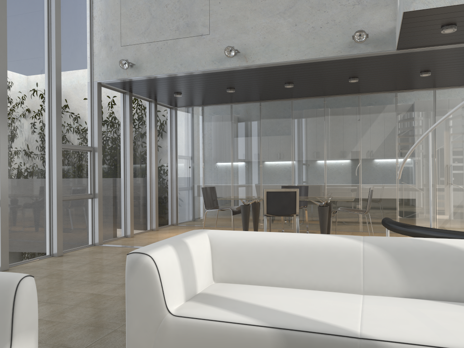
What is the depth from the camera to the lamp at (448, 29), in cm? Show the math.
Edges: (440, 31), (456, 27)
Real size across the line of sight ≈ 17.9 cm
Size in pixels = √((456 - 440)² + (31 - 27)²) = 16 px
Focal length ≈ 400 px
Depth = focal length × real size / size in pixels = 400 × 17.9 / 16 = 447.5 cm
